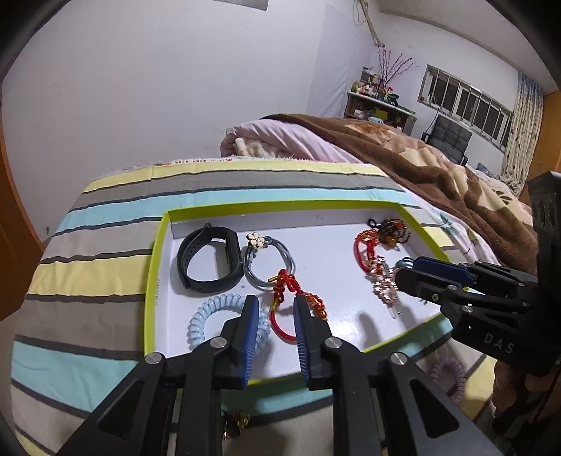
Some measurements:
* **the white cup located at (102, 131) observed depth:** not in frame
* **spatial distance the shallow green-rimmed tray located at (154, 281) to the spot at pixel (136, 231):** 10.3 centimetres
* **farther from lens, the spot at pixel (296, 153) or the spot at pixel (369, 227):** the spot at pixel (296, 153)
